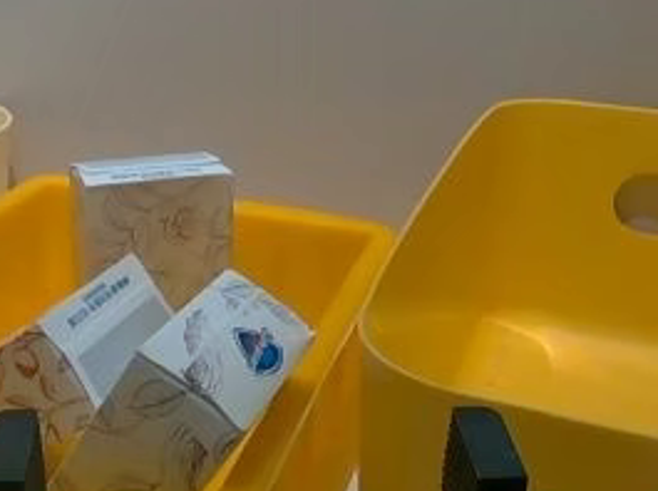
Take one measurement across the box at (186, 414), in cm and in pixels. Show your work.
True size ≈ 3.4 cm
Edge pixels: (125, 369), (232, 449)
Size in pixels = √((232 − 125)² + (449 − 369)²) = 134 px
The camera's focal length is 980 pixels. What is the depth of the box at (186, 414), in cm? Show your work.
Distance = focal length × true size / size in pixels = 980 × 3.4 / 134 = 24.9 cm
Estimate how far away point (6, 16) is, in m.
0.553
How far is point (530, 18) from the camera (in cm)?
44.8
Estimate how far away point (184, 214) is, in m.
0.388
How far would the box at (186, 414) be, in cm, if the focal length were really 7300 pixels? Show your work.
Distance = focal length × true size / size in pixels = 7300 × 3.4 / 134 = 185.2 cm
